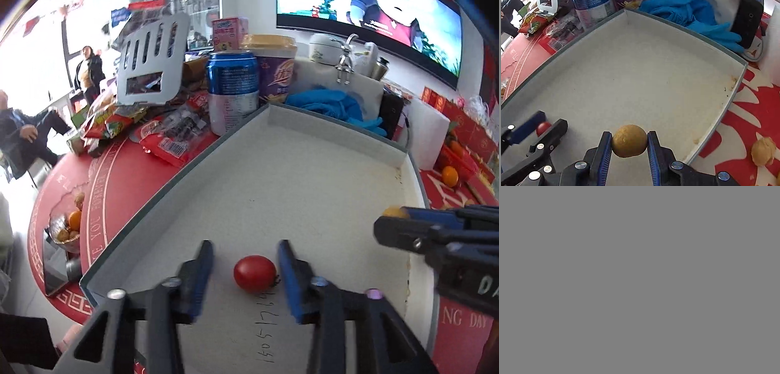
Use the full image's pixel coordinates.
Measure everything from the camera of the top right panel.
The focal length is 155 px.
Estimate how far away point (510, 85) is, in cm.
23.7
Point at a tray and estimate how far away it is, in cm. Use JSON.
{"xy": [640, 75], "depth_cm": 18.8}
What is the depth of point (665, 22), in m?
0.20
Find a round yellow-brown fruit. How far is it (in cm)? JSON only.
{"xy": [629, 144], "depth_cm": 10.2}
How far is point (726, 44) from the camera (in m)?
0.18
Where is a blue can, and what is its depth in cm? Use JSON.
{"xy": [592, 0], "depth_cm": 18.9}
